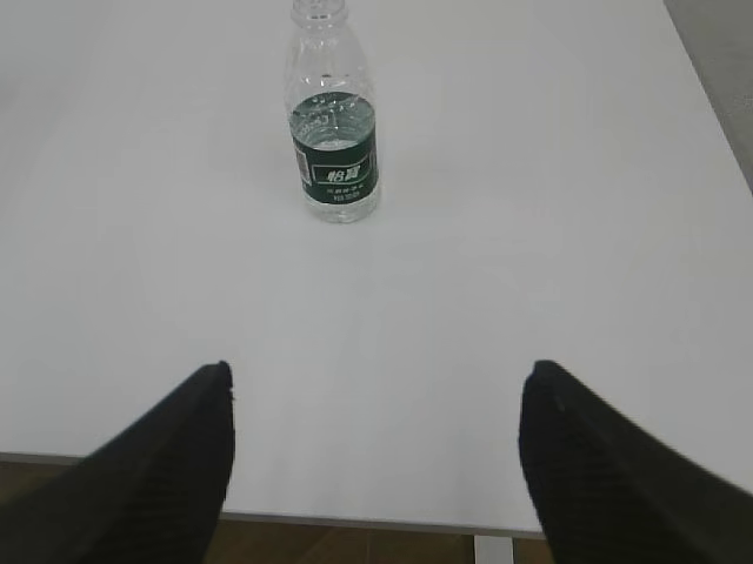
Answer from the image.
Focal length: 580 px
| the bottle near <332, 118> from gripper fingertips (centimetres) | 27.6 |
